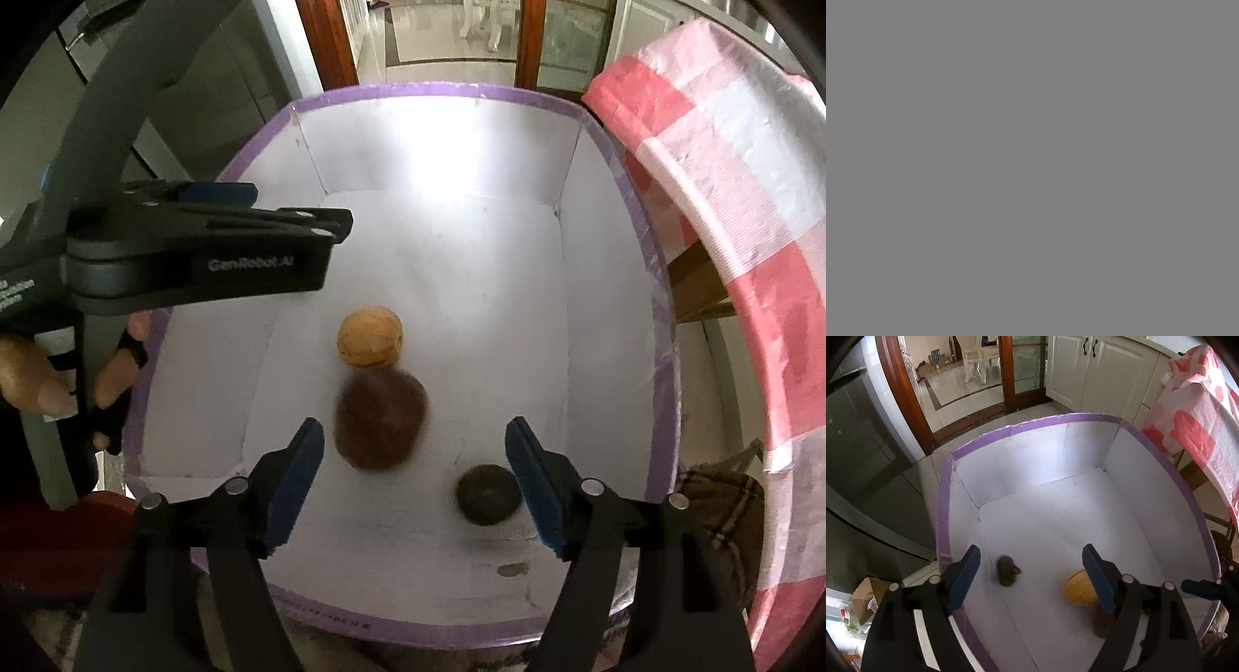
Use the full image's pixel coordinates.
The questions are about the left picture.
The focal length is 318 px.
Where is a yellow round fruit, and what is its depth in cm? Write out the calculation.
Position in the image: (369, 337)
Edges: (336, 337), (402, 337)
Apparent span = 402 - 336 = 66 px
Real span: about 4.3 cm
Distance = focal length * real span / apparent span = 318 * 4.3 / 66 = 20.7 cm
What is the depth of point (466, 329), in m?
0.234
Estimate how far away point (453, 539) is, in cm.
18.1
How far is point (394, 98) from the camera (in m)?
0.199
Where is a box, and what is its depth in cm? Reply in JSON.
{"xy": [439, 94], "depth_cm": 19.1}
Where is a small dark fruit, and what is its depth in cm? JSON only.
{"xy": [488, 494], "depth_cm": 17.8}
